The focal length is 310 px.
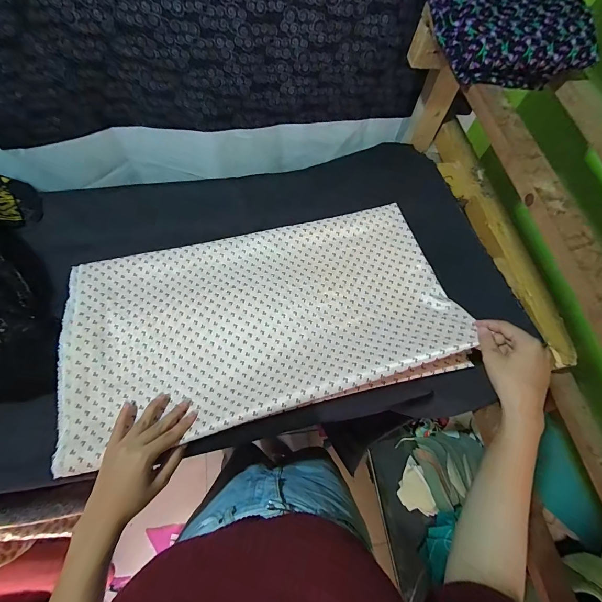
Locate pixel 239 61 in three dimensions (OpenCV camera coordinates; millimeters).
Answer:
(-113, -441, 566)

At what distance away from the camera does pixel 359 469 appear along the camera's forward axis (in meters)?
0.93

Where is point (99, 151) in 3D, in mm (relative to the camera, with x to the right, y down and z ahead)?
(-453, -337, 693)

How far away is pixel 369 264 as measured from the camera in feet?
1.79

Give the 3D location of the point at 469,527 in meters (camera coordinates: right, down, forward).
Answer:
(0.189, 0.253, 0.344)

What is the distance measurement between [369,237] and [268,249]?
0.18 meters

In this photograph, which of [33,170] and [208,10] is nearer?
[208,10]

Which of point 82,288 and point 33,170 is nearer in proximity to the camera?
point 82,288

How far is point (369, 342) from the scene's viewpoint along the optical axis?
0.46 meters

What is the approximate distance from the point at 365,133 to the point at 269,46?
298 mm

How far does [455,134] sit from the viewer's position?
66.2cm

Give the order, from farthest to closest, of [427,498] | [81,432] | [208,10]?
[427,498] > [208,10] > [81,432]

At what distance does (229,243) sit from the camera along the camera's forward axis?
1.778 feet

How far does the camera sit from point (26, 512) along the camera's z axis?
506 mm

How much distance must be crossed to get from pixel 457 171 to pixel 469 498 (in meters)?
0.59

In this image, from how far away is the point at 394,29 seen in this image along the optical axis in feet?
1.88

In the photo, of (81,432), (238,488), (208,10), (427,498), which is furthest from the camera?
(427,498)

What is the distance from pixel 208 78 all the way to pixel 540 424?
0.75 meters

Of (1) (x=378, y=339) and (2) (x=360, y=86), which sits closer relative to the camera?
(1) (x=378, y=339)

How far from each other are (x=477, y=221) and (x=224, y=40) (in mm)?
566

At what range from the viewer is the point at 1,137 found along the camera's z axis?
0.60m

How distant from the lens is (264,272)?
526 millimetres

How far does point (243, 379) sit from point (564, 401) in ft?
1.76
